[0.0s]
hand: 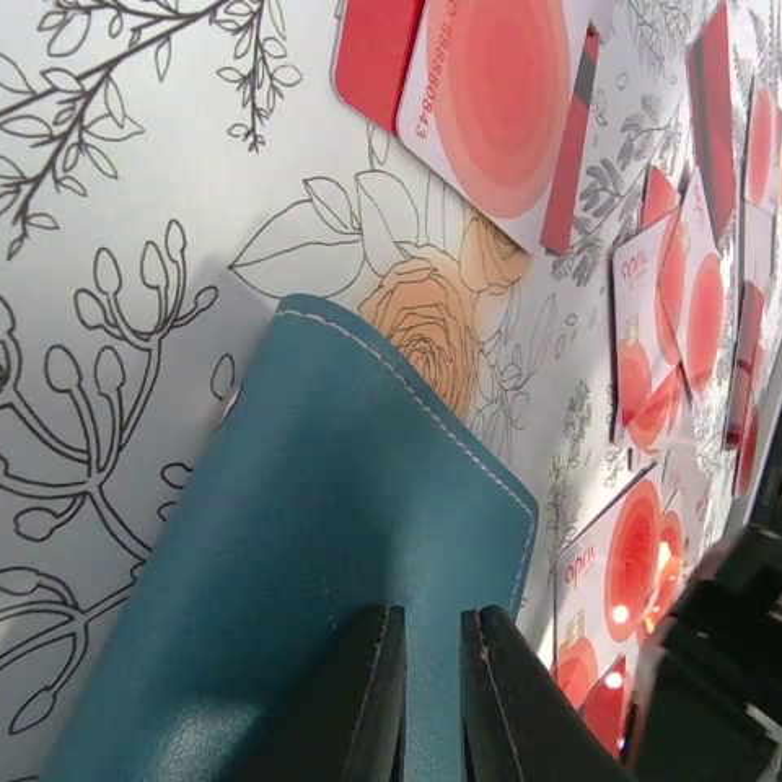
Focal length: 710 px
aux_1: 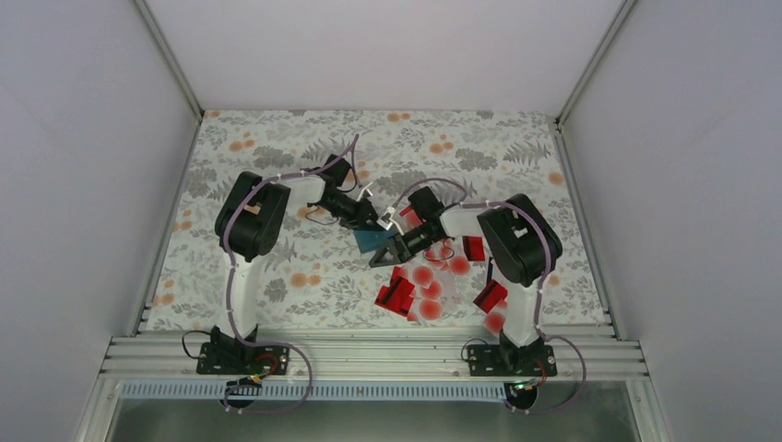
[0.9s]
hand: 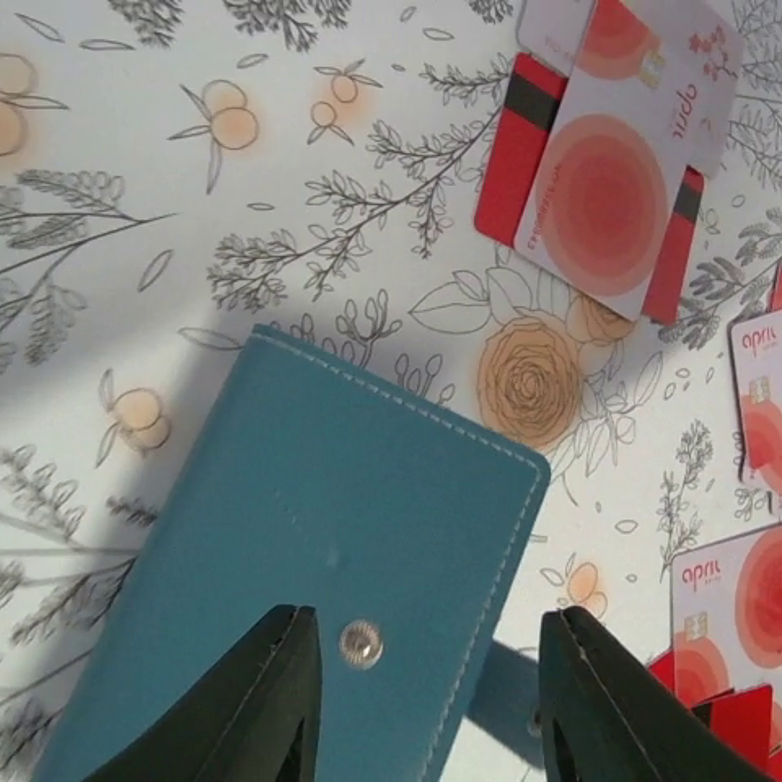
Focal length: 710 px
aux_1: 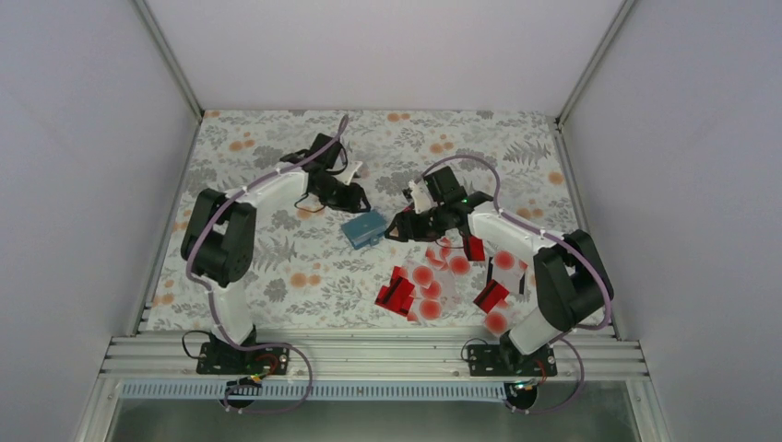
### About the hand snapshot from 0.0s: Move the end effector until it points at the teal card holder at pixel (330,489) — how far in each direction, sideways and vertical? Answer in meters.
left 0.013 / up 0.023

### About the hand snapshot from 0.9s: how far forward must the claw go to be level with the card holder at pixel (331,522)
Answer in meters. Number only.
0.050

